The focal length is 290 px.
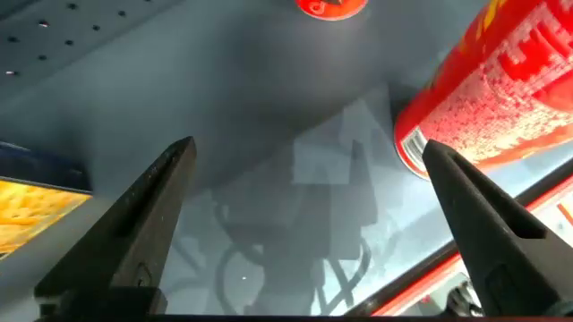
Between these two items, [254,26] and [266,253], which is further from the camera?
[254,26]

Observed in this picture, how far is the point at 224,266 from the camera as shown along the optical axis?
0.644 ft

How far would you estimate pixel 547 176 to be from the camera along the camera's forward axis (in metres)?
0.198

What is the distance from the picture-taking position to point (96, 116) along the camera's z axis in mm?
229

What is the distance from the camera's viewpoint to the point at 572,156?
200 millimetres

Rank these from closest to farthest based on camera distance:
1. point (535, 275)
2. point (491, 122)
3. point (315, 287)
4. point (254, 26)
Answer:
point (535, 275) < point (491, 122) < point (315, 287) < point (254, 26)

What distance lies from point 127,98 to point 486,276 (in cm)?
24.9

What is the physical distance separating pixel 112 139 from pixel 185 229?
9.3cm

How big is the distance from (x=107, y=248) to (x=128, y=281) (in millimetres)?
10

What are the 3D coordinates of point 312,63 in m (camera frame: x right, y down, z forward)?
(0.021, -0.079, 0.226)

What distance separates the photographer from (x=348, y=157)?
20.9 cm

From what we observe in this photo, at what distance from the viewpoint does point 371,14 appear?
23.3 centimetres

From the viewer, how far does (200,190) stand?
0.687 feet

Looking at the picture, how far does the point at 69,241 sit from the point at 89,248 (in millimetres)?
173

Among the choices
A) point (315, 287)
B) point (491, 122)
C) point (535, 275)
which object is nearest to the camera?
point (535, 275)

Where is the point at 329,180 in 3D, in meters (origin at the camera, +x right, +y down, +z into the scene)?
(0.031, 0.011, 0.206)

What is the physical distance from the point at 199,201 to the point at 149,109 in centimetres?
8.4

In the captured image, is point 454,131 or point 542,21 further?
point 454,131

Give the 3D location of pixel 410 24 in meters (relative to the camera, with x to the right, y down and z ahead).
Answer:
(0.098, -0.111, 0.229)

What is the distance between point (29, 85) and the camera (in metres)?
0.228

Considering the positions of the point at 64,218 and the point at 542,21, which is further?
the point at 64,218

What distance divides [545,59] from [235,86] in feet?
0.602

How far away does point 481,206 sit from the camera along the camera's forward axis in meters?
0.088
